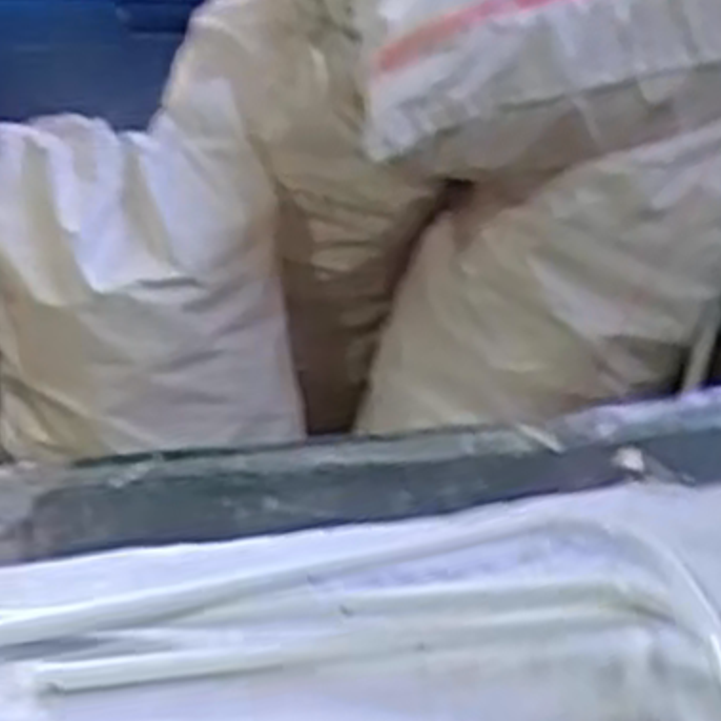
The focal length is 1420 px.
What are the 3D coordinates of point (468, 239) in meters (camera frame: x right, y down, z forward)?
(0.128, -0.143, 1.686)

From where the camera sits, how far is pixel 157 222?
148.7cm

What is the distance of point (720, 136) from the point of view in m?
1.624

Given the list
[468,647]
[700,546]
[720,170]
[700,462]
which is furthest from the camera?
[720,170]

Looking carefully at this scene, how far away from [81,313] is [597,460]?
621 mm

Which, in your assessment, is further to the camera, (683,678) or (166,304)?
(166,304)

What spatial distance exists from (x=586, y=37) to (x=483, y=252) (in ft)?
0.934

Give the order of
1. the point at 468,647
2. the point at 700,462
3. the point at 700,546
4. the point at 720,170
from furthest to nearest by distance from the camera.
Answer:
the point at 720,170 > the point at 700,462 > the point at 700,546 > the point at 468,647

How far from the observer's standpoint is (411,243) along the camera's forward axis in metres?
1.796

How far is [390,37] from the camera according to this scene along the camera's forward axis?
1487 millimetres

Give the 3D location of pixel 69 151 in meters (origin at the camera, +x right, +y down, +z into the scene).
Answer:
(-0.309, -0.222, 1.544)

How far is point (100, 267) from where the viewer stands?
4.872ft

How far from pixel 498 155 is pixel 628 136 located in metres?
0.214

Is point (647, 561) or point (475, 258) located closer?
point (647, 561)

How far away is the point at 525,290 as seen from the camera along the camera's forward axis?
166.3 centimetres

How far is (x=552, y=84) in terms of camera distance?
147.9 cm

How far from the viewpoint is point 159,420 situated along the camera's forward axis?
1.540m

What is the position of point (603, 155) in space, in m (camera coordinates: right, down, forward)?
(0.273, -0.230, 1.602)

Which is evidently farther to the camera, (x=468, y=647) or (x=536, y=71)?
(x=536, y=71)

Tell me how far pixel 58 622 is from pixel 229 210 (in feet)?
2.566

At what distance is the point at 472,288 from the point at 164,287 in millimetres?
387

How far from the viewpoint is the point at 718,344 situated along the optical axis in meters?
1.704

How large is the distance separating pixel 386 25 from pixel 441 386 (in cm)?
44.9
